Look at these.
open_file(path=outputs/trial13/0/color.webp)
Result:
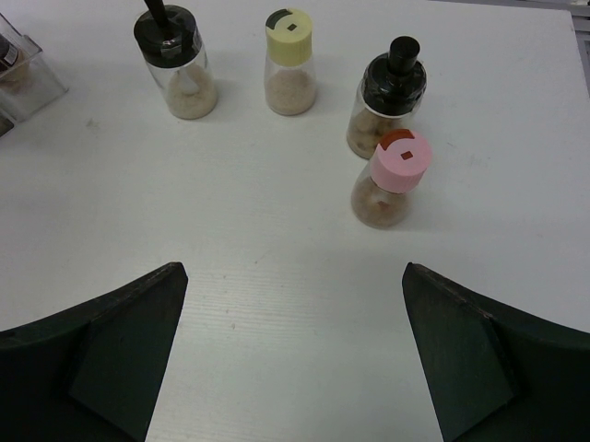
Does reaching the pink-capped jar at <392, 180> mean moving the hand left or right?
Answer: Right.
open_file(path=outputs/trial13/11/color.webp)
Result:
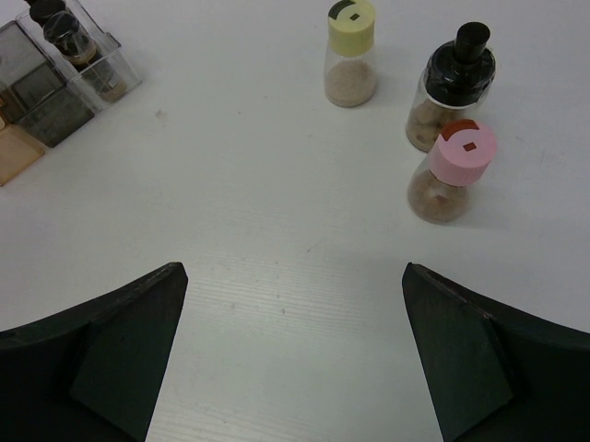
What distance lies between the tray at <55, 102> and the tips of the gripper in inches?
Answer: 17.2 inches.
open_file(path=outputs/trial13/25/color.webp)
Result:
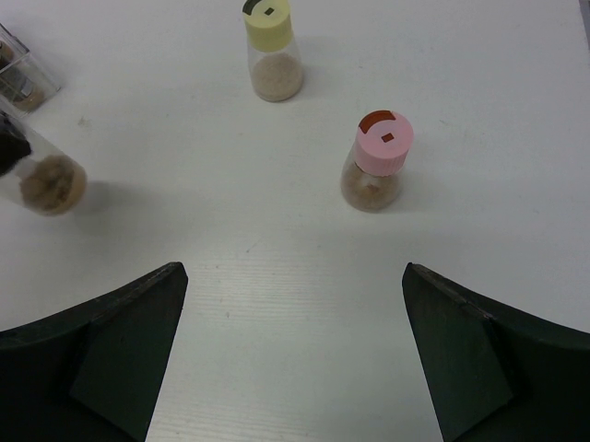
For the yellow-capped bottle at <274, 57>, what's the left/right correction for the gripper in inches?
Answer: Left: 0.8 inches.
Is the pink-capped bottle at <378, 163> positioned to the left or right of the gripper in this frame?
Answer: Right.
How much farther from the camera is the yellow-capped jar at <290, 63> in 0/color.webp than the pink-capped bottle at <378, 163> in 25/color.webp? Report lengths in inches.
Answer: 2.8 inches.
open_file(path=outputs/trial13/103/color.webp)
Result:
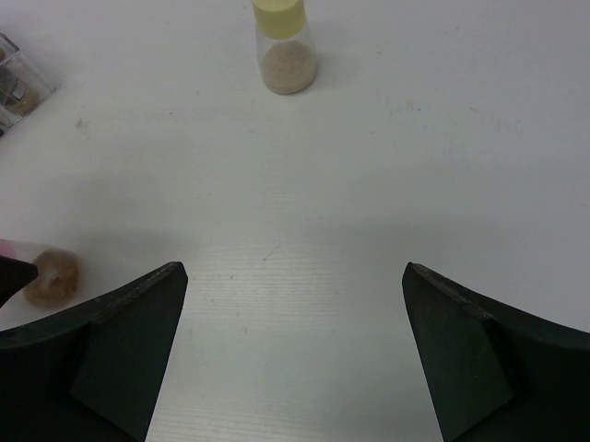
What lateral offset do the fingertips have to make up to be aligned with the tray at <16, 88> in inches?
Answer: Left: 12.2 inches.
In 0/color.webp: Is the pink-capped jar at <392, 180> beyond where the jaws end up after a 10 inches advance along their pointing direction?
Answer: No.
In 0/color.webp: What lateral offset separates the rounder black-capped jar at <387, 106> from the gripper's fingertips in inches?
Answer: Right: 3.4 inches.
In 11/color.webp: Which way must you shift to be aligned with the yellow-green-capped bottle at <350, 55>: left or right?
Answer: Right.
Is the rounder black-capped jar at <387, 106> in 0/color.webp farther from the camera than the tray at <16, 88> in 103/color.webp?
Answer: No.
